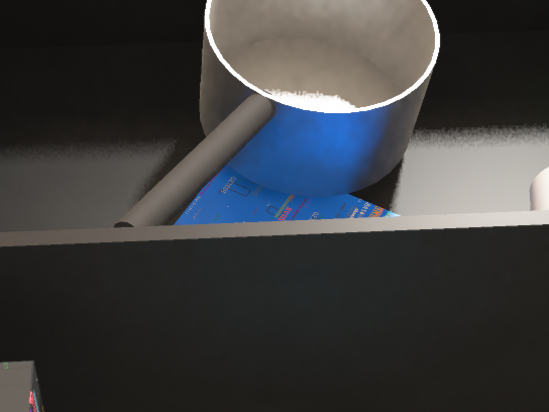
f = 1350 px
1. What's the as-the-crow-flies distance from the pot at pixel (307, 57) to pixel (96, 60)? Tell me briefly.
Between the pot at pixel (307, 57) and pixel (96, 60), the distance is 17.8 centimetres.
2. Tell me how far into the scene the pot at pixel (307, 57) sits, measured from the camera. Tell me briefly.
From the viewpoint of this photo, the pot at pixel (307, 57) is 107.2 centimetres away.
3. Is pixel (240, 30) more remote from the camera than pixel (159, 233)?
Yep
4. Depth ordering question: pixel (96, 60) in front of pixel (345, 403) relative to the camera?
Nope
5. What is the distance between the camera and pixel (101, 25)? Tell me briefly.
The range from the camera to pixel (101, 25) is 110.7 centimetres.
